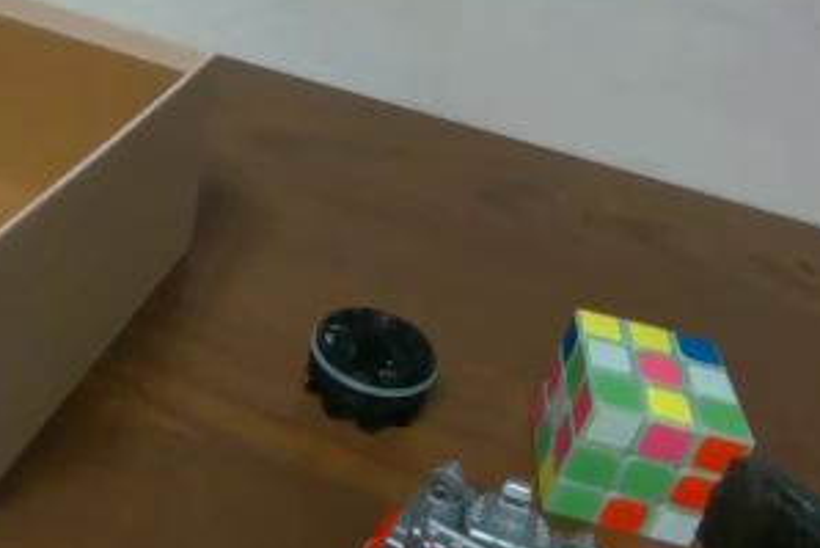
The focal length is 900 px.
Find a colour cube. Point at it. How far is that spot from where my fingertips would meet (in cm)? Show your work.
Where the fingertips would meet: at (276, 519), depth: about 9.5 cm
Colour cube: at (637, 417), depth: about 30.0 cm
Forward = object depth - fingertip depth = 30.0 - 9.5 = 20.5 cm
Right of the fingertips: about 12.1 cm
Down from the fingertips: about 4.1 cm
Distance = sqrt(forward^2 + right^2 + down^2) = sqrt(20.5^2 + 12.1^2 + 4.1^2) = 24.2 cm
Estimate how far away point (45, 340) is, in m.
0.299
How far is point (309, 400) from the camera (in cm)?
35.9
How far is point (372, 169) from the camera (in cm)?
53.6
